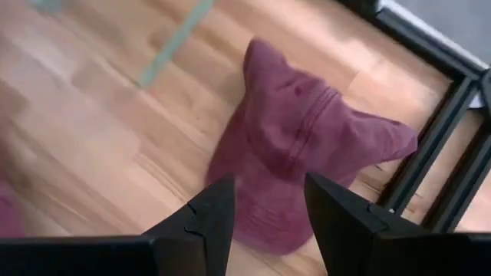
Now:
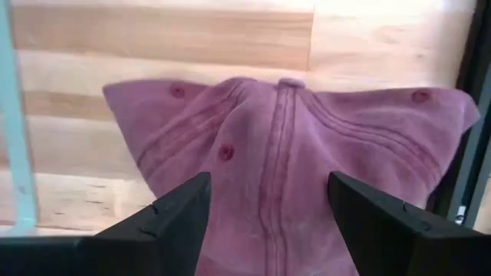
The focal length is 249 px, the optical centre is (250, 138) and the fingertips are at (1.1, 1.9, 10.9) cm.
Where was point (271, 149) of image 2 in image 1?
[317, 102]
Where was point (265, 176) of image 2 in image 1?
[308, 113]
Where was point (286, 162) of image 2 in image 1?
[319, 114]
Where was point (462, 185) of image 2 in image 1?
[395, 197]
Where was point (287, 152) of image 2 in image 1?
[321, 110]
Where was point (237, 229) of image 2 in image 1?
[282, 130]
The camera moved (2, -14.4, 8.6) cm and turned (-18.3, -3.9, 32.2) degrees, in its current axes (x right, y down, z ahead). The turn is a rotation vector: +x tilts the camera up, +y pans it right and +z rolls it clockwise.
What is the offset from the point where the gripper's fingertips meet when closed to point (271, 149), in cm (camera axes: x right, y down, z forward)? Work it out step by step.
Match in image 1: (317, 102)
Lens distortion: small
Without the rotation = (317, 102) rotated by (18.3, 3.9, -32.2) degrees = (286, -25)
Disparity in y = -25 - 149 = -174 px
Pixels from centre = -25 - 138 = -163 px
Depth = (focal length * move down - pixels from centre * move ahead) / disparity = (249 * (-14.4) - (-163) * 8.6) / (-174) = (-3585.6 - (-1401.8)) / (-174) = -2183.8 / (-174) = 12.6 cm
Right of the camera = (x - centre x) * depth / focal length = (271 - 250) * 12.6 / 249 = 1.1 cm
Down from the camera = (y - centre y) * depth / focal length = (149 - 138) * 12.6 / 249 = 0.6 cm
Offset = (right, down, depth) - fingertips = (1.1, 0.6, 12.6) - (1.1, 1.9, 10.9) = (0.0, -1.3, 1.7) cm
Between the fingers? no
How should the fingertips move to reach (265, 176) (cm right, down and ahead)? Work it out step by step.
Match in image 1: (308, 113)
Lens distortion: small
Without the rotation = (308, 113) rotated by (18.3, 3.9, -32.2) degrees = (284, -7)
Disparity in y = -7 - 176 = -183 px
Pixels from centre = -7 - 138 = -145 px
Depth = (focal length * move down - pixels from centre * move ahead) / disparity = (249 * (-14.4) - (-145) * 8.6) / (-183) = (-3585.6 - (-1247)) / (-183) = -2338.6 / (-183) = 12.8 cm
Right of the camera = (x - centre x) * depth / focal length = (265 - 250) * 12.8 / 249 = 0.8 cm
Down from the camera = (y - centre y) * depth / focal length = (176 - 138) * 12.8 / 249 = 2.0 cm
Offset = (right, down, depth) - fingertips = (0.8, 2.0, 12.8) - (1.1, 1.9, 10.9) = (-0.3, 0.1, 1.9) cm
Between the fingers? no
